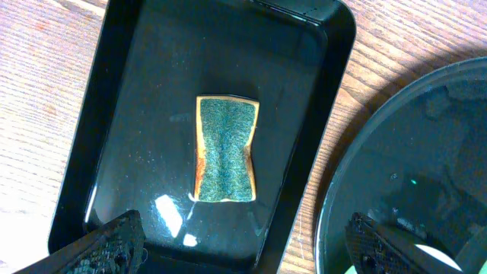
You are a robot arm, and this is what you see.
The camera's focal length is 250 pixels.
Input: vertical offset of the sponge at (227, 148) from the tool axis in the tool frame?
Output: down 0.033 metres
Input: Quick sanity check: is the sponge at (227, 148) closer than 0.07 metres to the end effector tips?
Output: no
